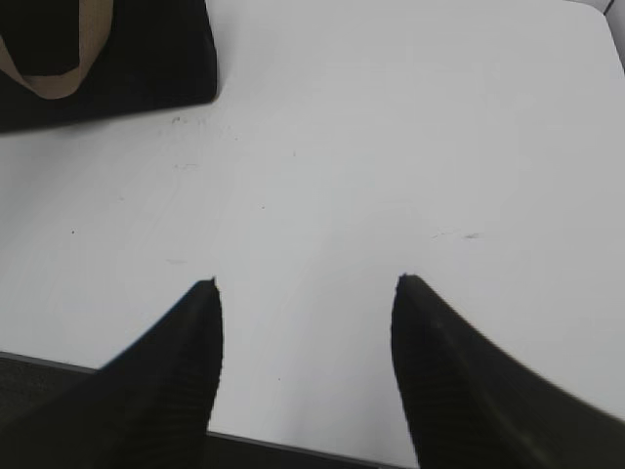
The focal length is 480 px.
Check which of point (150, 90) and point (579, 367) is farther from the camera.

point (150, 90)

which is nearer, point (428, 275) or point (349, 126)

point (428, 275)

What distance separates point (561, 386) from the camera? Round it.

0.34 m

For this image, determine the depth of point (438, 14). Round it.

0.57 m

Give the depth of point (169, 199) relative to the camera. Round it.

0.41 m

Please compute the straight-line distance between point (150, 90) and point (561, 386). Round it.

0.41 m

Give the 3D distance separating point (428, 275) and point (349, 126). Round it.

0.17 m

